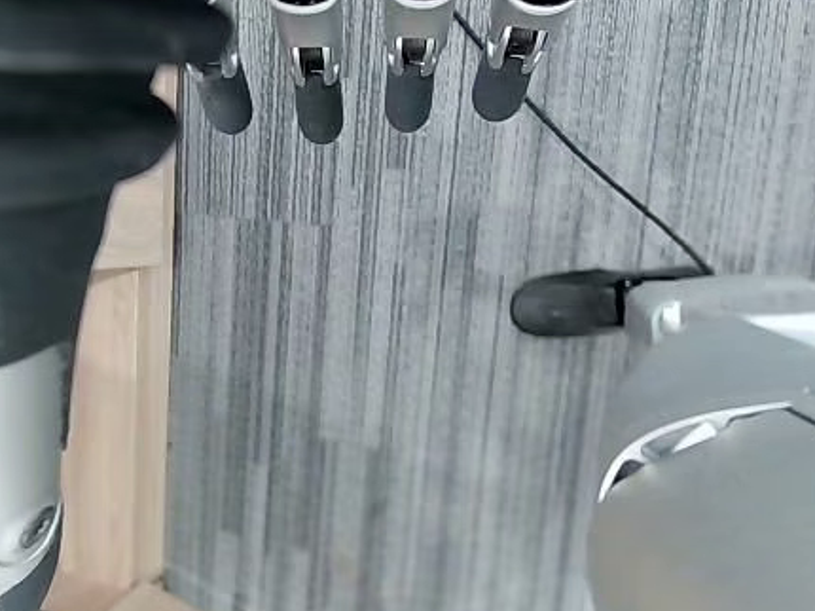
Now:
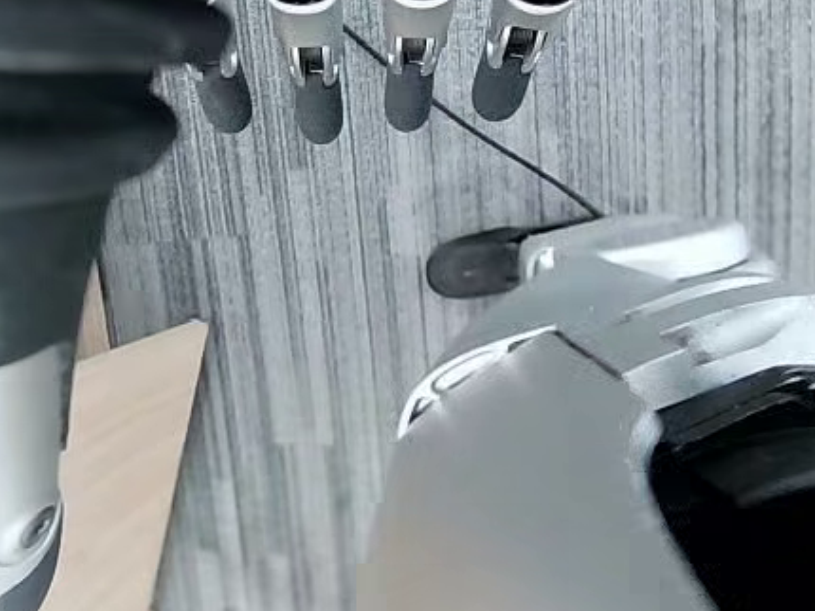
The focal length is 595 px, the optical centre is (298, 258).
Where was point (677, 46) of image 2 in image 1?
[811, 109]
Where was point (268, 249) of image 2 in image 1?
[348, 243]
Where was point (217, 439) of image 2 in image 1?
[260, 422]
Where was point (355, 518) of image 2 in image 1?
[386, 527]
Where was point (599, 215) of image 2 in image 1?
[709, 269]
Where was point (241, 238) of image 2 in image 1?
[324, 227]
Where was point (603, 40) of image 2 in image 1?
[737, 91]
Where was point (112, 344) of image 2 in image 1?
[173, 310]
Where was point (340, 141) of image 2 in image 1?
[443, 148]
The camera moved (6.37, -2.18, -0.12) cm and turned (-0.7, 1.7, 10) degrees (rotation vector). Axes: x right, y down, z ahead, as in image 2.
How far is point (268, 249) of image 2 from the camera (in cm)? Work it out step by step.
Match in image 1: (348, 243)
Lens distortion: small
With the camera's turn undone = (348, 243) rotated by (0.7, -1.7, -10) degrees = (326, 229)
Parallax in x = 326 - 268 = 58 px
Pixels from centre = 326 - 298 = 28 px
Depth = (focal length × move right - pixels from centre × move ahead) / parallax = (595 × 6.37 - 28 × (-0.12)) / 58 = (3790.15 - (-3.36)) / 58 = 3793.51 / 58 = 65.4 cm
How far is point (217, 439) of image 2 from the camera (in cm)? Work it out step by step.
Match in image 1: (260, 422)
Lens distortion: small
With the camera's turn undone = (260, 422) rotated by (0.7, -1.7, -10) degrees = (271, 420)
Parallax in x = 271 - 217 = 54 px
Pixels from centre = 271 - 298 = -27 px
Depth = (focal length × move right - pixels from centre × move ahead) / parallax = (595 × 6.37 - (-27) × (-0.12)) / 54 = (3790.15 - 3.24) / 54 = 3786.91 / 54 = 70.1 cm
